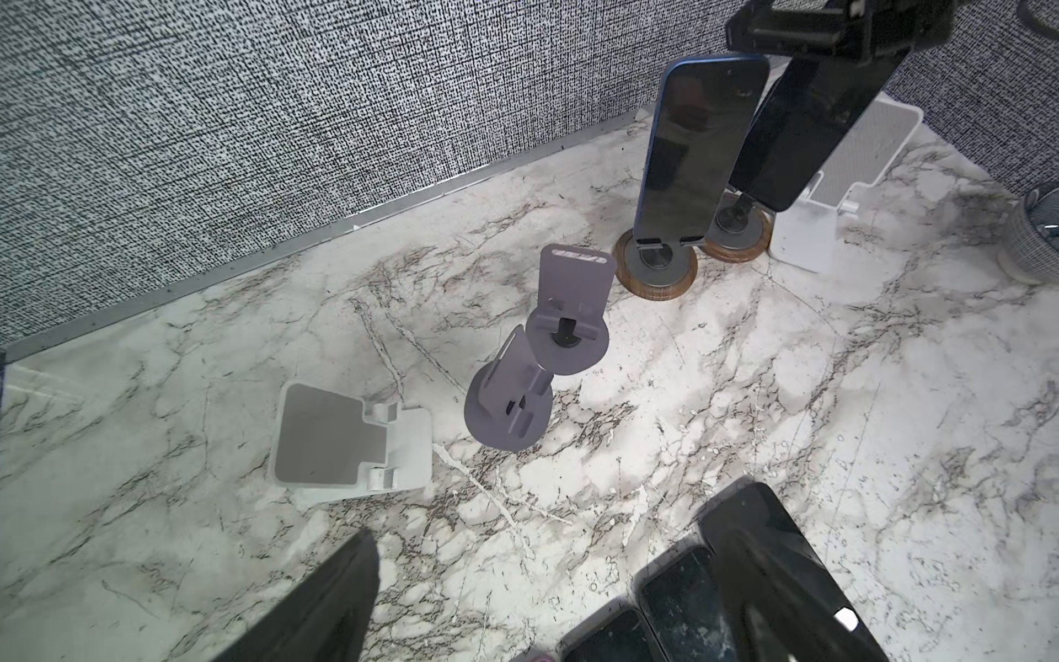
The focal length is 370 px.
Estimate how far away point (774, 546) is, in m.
0.301
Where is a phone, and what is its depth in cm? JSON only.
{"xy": [711, 86], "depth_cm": 25.0}
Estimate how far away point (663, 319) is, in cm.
39.1
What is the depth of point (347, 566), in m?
0.080
